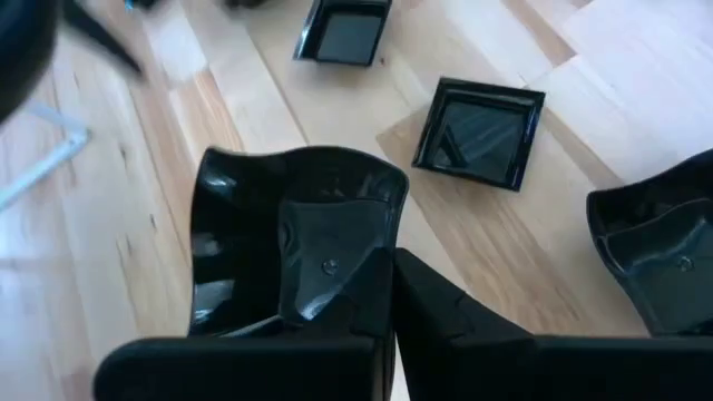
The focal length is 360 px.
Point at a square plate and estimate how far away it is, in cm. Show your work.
Location: (484, 116)
Edge pixels: (427, 117), (531, 142)
Span in pixels = √((531 − 427)² + (142 − 117)²) = 107 px
Actual span ≈ 6.2 cm
Depth = focal length × actual span ÷ span in pixels = 360 × 6.2 ÷ 107 = 20.9 cm
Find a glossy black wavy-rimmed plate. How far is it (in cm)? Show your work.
Location: (650, 216)
Edge pixels: (650, 178), (650, 330)
Span in pixels = 330 − 178 = 152 px
Actual span ≈ 7.1 cm
Depth = focal length × actual span ÷ span in pixels = 360 × 7.1 ÷ 152 = 16.8 cm
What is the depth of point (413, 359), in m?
0.080
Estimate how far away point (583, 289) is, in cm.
19.1
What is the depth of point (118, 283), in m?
0.277
